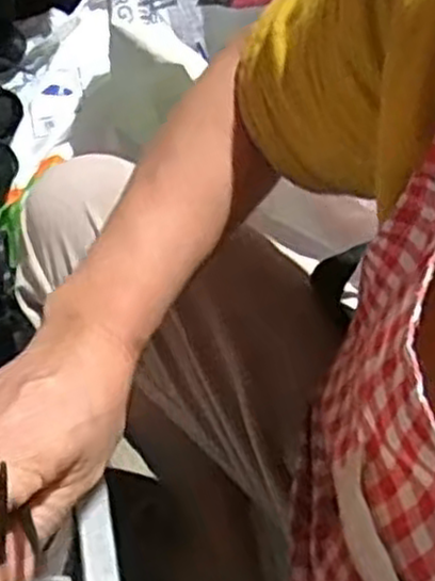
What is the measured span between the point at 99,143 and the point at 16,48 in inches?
7.37

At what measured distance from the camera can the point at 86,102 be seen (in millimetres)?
842

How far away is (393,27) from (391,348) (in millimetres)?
116

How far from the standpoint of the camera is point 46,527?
355mm

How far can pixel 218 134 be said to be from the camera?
422 mm

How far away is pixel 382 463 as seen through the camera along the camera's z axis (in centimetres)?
30.1

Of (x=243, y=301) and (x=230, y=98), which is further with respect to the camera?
(x=243, y=301)

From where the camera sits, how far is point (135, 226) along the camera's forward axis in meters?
0.410

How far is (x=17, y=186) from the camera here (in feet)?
2.568

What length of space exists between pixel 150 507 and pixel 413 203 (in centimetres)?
43.7

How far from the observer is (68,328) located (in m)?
0.384

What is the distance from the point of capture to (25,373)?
0.367 meters

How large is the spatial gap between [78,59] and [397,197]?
634mm

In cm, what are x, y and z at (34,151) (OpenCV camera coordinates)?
(-19.0, -14.3, 80.9)

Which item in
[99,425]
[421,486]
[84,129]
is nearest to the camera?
[421,486]

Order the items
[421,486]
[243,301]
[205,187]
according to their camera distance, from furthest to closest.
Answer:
1. [243,301]
2. [205,187]
3. [421,486]

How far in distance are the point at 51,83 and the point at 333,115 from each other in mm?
567

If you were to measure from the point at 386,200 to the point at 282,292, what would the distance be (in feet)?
0.668

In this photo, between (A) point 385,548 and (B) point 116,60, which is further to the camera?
(B) point 116,60

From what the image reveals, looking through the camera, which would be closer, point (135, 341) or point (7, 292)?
point (135, 341)

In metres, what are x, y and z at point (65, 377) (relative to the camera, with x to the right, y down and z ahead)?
(-0.068, 0.038, 0.363)

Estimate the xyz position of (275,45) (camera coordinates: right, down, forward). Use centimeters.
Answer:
(2.9, -12.2, 38.6)

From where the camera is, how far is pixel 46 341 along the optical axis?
15.20 inches
